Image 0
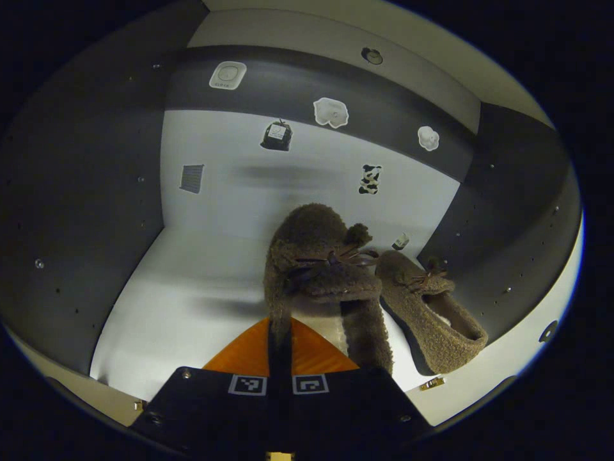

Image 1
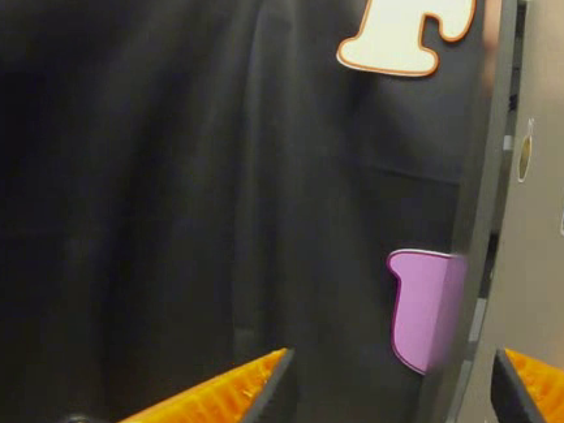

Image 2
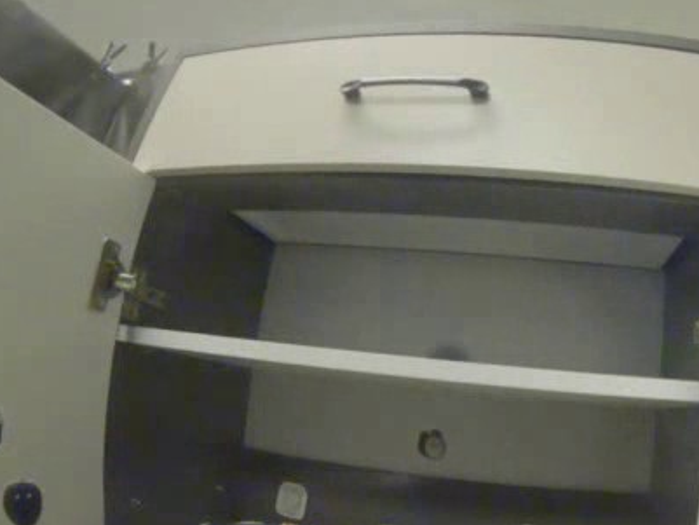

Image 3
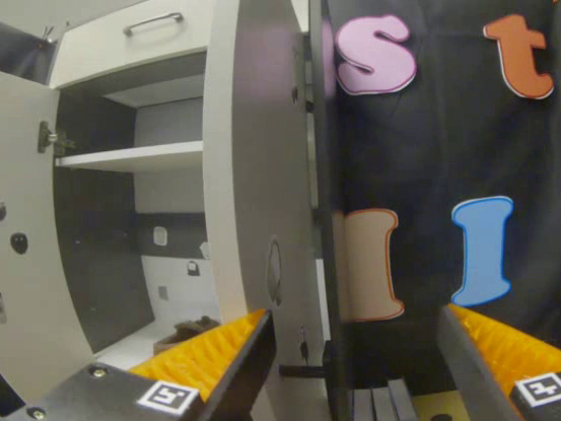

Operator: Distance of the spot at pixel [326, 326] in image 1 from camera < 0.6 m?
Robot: No.
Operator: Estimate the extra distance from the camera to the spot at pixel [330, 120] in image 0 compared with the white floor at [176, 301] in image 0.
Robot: 0.04 m.
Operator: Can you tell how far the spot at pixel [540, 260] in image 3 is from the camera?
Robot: 0.56 m.
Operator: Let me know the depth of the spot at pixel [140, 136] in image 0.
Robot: 0.14 m.
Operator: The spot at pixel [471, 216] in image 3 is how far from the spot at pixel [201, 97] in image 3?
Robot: 0.68 m.
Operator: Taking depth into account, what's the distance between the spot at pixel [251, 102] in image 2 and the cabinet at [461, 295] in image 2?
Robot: 0.35 m.
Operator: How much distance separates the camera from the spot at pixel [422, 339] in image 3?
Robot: 0.64 m.
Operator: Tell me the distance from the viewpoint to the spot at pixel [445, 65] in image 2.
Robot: 0.43 m.
